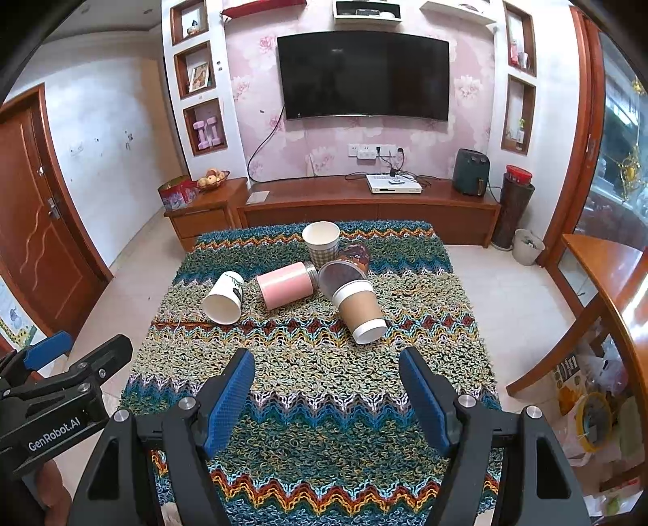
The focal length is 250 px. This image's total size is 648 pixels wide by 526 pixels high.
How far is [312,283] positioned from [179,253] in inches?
70.69

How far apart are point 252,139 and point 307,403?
1.718 m

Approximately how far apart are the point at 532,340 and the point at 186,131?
2.514 metres

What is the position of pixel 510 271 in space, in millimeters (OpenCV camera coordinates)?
(1251, -97, 1384)

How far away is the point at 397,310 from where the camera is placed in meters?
0.431

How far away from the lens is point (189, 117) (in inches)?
48.64

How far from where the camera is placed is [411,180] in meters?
1.459

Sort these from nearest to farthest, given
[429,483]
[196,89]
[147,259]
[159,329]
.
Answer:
[429,483]
[159,329]
[196,89]
[147,259]

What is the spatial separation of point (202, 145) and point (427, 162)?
5.325ft

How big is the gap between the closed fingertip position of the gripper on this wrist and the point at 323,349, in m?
0.266

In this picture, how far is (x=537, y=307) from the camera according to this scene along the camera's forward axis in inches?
45.27

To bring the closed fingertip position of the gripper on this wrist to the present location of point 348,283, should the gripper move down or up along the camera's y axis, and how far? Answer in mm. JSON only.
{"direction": "up", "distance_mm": 40}

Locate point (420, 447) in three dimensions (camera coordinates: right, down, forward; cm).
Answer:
(12.3, 21.4, 26.2)

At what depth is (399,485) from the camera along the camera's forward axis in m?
0.230

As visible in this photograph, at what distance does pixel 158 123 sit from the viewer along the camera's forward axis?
6.457 ft

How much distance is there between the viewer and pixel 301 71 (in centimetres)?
110.7

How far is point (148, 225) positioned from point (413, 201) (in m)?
2.570

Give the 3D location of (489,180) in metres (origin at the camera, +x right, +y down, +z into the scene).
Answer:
(1.210, -0.786, 1.466)

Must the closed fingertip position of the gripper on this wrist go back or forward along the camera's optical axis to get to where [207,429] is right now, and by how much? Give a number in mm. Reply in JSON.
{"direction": "back", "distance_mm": 64}

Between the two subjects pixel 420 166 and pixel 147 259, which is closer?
pixel 420 166

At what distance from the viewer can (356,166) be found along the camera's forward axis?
161.7cm

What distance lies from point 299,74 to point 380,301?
1509 millimetres

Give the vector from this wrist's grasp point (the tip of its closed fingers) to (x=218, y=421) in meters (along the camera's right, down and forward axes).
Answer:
(-0.039, 0.011, -0.058)

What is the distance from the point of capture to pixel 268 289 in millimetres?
413

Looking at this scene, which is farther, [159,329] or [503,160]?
[503,160]

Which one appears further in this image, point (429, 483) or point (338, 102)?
point (338, 102)

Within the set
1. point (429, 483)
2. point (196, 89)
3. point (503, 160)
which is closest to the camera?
point (429, 483)
